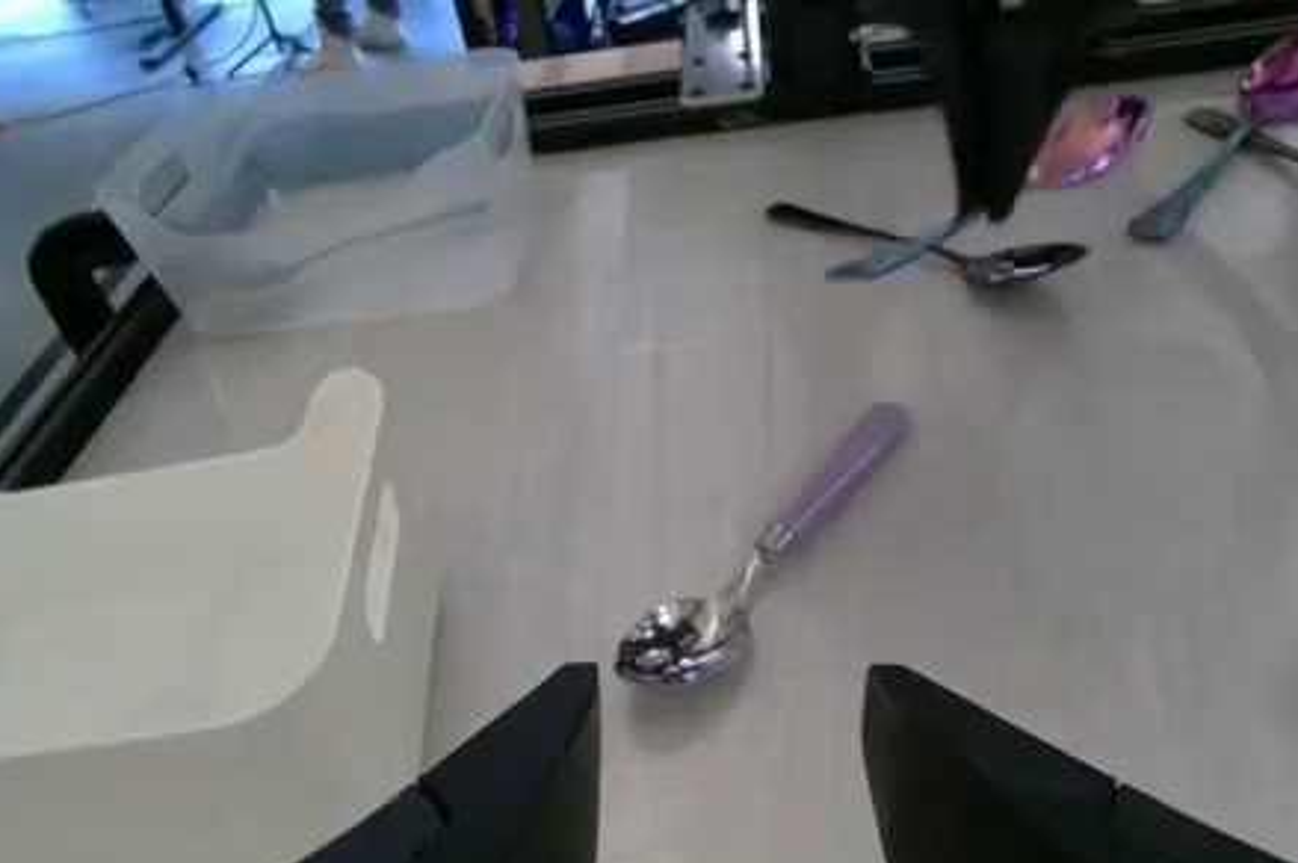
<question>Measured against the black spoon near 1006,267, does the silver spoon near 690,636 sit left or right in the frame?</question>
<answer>Left</answer>
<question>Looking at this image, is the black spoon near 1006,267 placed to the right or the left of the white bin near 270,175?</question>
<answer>Right</answer>
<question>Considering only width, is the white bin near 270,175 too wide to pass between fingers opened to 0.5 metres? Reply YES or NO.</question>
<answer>NO</answer>
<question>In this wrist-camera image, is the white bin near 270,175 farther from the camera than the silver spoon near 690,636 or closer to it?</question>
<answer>Farther</answer>
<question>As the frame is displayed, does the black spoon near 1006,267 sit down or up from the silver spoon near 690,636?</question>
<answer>Up</answer>
